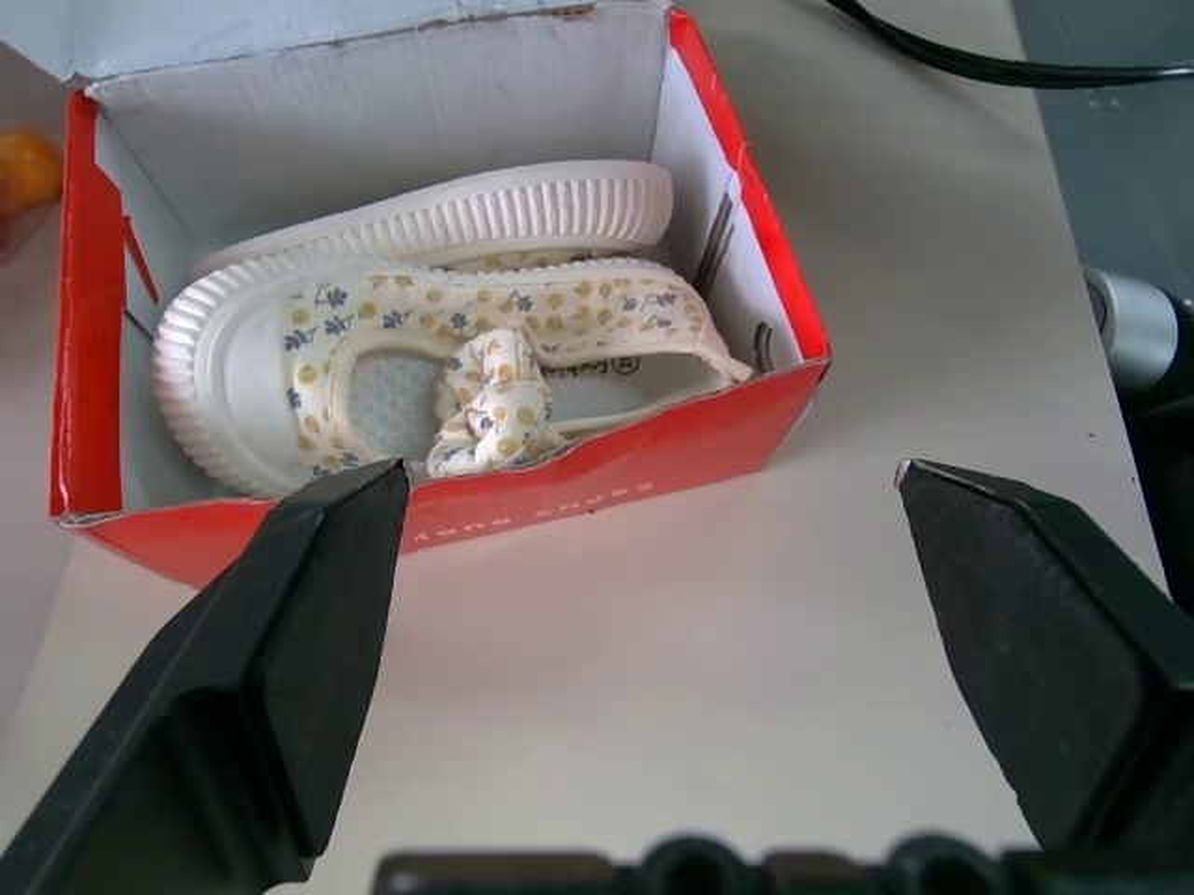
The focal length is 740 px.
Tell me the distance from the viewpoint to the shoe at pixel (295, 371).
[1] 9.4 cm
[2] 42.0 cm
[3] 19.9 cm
[3] 19.9 cm
